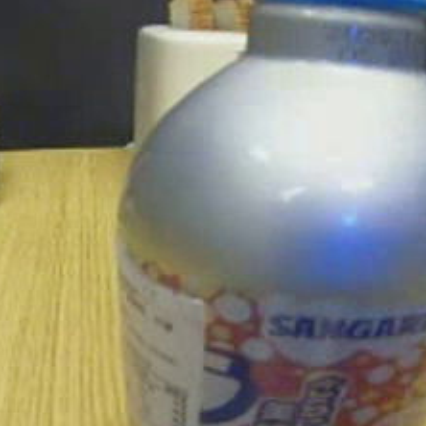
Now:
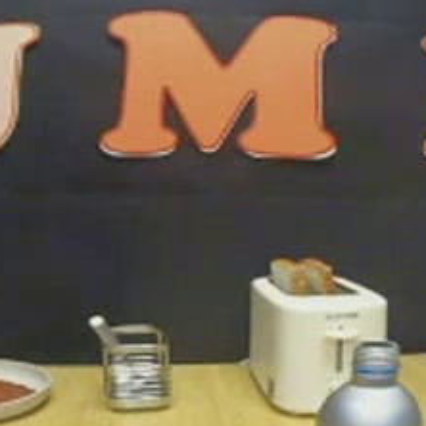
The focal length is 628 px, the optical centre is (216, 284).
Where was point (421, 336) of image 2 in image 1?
hidden
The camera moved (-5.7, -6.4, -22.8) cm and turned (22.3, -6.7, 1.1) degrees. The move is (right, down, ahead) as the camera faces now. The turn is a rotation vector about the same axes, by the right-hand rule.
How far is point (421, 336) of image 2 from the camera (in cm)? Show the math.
Match in image 1: hidden, so can't triangulate
Depth by eye ≈ 85.9 cm
